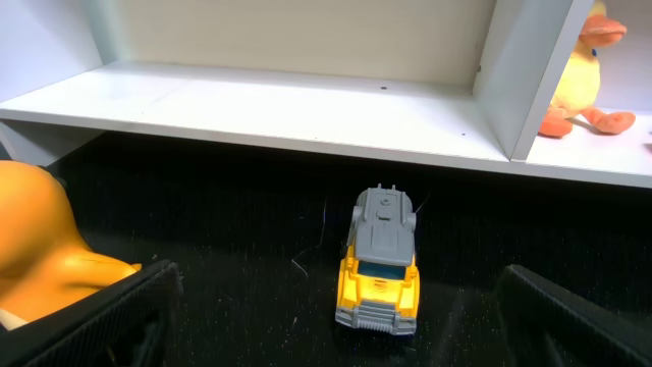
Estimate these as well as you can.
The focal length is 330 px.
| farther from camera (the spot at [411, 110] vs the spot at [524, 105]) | The spot at [411, 110]. |
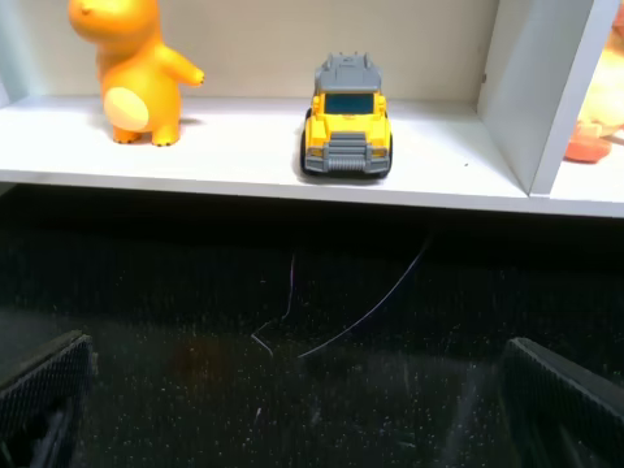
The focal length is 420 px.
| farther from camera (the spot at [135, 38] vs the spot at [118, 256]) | The spot at [118, 256]. |
